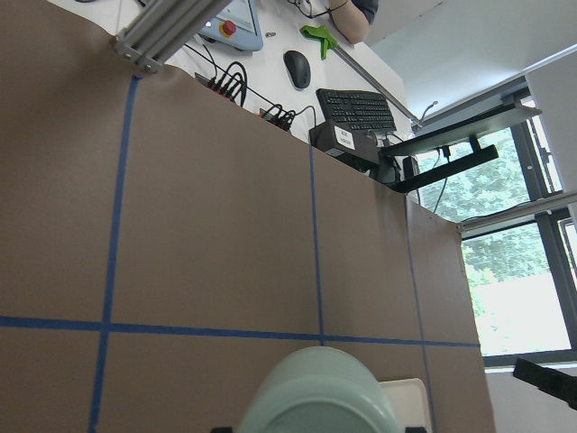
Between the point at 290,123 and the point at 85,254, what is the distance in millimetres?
596

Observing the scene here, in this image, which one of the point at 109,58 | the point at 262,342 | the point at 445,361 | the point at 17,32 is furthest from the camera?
the point at 445,361

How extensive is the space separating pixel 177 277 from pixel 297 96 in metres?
0.693

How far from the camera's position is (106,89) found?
55.6 centimetres

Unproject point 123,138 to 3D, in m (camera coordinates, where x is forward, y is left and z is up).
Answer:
(0.555, 0.218, 0.106)

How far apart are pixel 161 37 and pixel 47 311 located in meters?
0.368

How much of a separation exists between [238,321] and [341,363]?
18.08 inches

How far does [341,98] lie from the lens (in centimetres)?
124.7

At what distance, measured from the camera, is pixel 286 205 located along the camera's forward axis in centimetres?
77.0

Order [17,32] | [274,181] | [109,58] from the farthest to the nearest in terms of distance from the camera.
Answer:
1. [274,181]
2. [109,58]
3. [17,32]

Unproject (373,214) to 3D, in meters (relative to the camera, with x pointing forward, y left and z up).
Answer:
(1.010, -0.206, 0.010)

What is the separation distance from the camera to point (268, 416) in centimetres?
14.5

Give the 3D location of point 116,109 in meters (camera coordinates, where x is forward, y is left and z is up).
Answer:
(0.559, 0.229, 0.145)

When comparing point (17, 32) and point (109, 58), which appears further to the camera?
point (109, 58)

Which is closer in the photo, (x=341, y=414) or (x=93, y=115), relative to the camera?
(x=341, y=414)

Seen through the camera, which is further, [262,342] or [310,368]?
[262,342]

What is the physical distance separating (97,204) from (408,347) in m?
0.750

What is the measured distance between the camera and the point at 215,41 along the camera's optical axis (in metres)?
0.902

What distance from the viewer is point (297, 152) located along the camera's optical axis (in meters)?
0.844

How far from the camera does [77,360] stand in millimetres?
438

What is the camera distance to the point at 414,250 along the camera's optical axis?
112.3 centimetres

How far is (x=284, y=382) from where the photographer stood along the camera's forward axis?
154mm

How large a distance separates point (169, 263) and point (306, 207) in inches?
13.21
